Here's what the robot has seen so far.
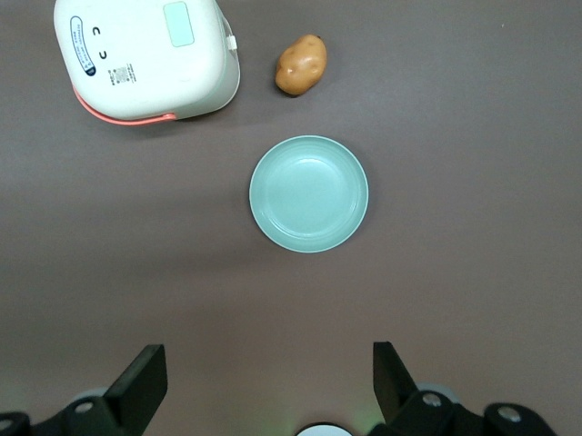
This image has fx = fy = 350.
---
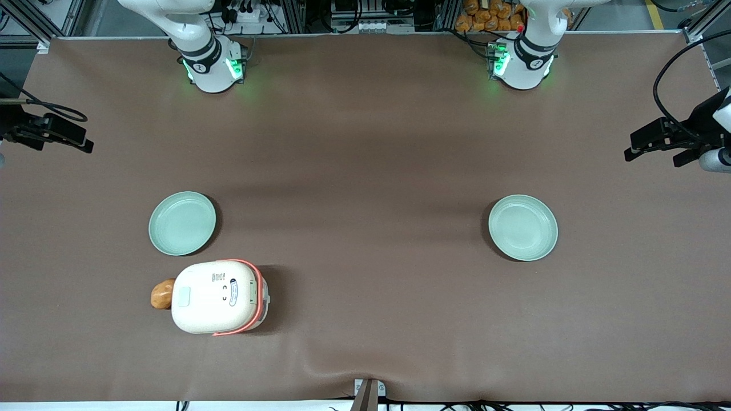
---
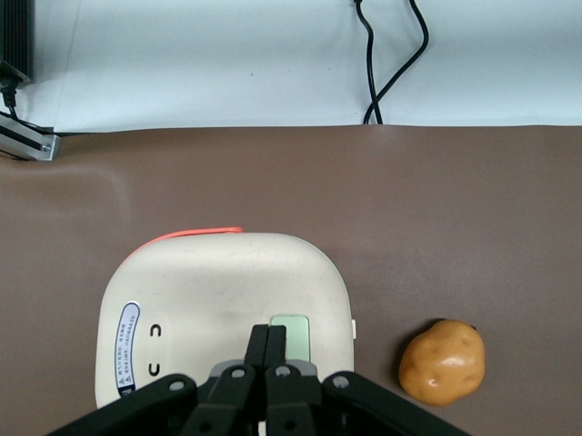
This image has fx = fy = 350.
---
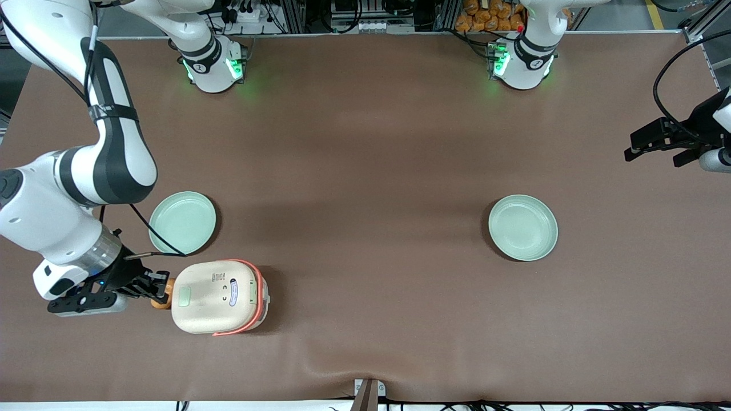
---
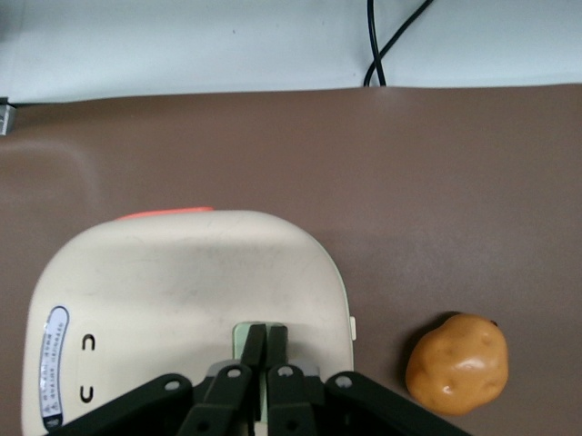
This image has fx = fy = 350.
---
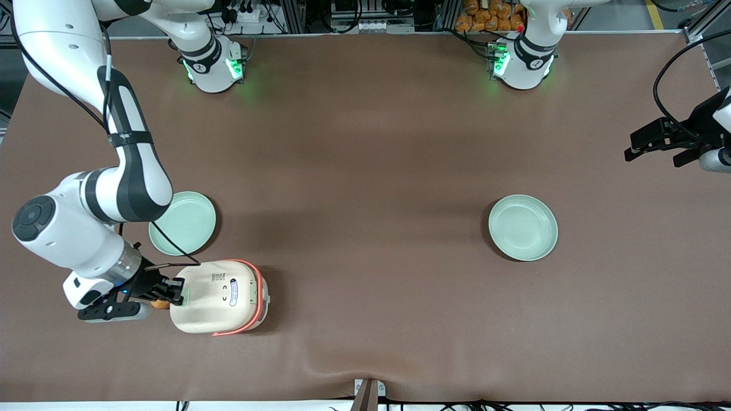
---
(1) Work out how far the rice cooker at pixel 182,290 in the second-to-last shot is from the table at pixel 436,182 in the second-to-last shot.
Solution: Estimated: 28.0 cm.
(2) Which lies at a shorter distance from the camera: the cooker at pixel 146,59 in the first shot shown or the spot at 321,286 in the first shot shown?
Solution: The cooker at pixel 146,59 in the first shot shown.
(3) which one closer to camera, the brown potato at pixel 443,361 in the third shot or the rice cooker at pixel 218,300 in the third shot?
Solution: It's the rice cooker.
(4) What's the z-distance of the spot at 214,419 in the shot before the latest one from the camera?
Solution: 8.2 cm from the camera.
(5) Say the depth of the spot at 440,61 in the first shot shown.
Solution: Estimated at 55.9 cm.
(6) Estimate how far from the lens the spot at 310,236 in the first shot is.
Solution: Depth: 61.0 cm.
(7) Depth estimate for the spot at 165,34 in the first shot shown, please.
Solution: 38.7 cm or so.
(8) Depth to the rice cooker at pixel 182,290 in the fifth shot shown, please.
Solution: Somewhere near 17.5 cm.
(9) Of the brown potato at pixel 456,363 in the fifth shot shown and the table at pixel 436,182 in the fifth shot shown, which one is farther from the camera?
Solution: I think the table.
